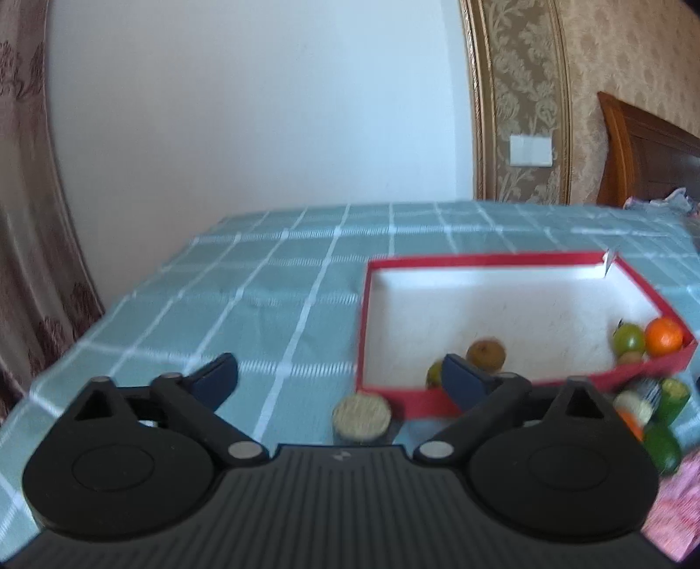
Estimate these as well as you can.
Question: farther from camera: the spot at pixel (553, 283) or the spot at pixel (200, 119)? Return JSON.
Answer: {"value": "spot at pixel (200, 119)"}

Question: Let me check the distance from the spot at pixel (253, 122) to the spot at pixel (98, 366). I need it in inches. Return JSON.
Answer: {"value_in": 27.6}

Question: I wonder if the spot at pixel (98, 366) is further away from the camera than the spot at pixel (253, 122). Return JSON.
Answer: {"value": false}

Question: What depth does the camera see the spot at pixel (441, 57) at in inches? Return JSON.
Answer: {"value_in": 29.3}

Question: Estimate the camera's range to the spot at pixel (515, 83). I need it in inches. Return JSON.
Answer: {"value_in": 28.2}

